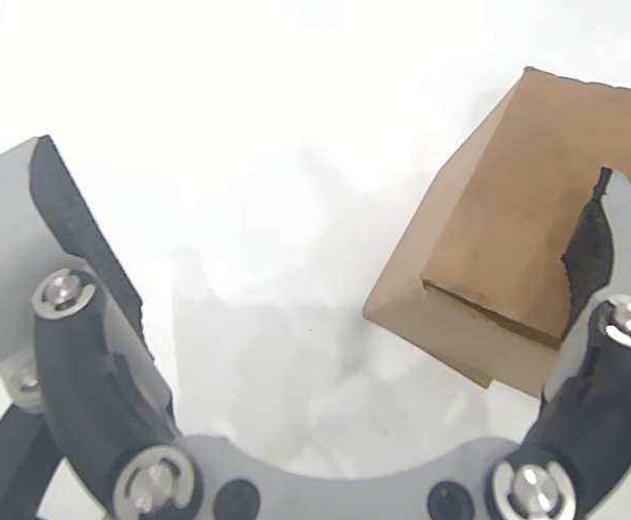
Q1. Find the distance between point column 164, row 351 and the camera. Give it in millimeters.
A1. Around 202 millimeters.

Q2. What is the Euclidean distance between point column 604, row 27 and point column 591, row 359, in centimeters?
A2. Roughly 25.4 centimeters.

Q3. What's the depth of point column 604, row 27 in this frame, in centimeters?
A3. Maybe 25.0 centimeters.

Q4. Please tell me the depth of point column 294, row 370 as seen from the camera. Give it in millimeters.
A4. About 204 millimeters.

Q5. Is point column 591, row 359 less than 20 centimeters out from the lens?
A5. Yes

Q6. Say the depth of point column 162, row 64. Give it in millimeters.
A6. Looks like 223 millimeters.

